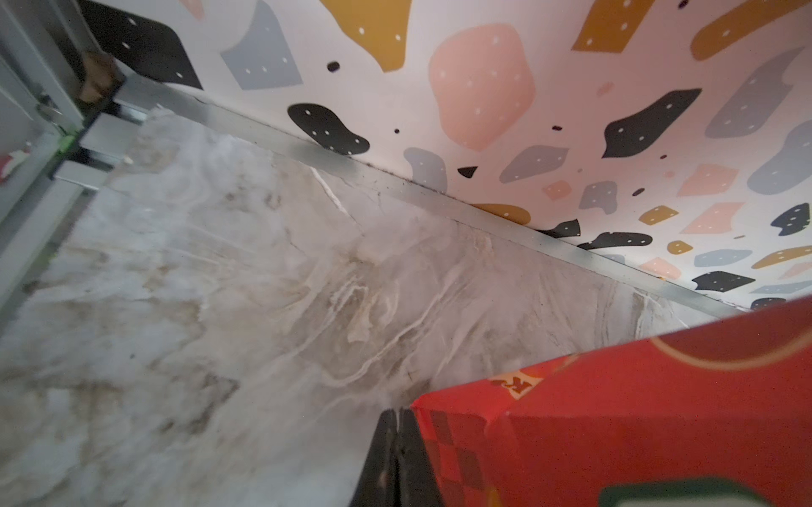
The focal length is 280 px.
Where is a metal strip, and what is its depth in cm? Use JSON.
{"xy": [142, 94], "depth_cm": 15.1}
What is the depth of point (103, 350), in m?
0.101
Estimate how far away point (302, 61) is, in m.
0.141
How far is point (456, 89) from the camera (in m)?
0.147
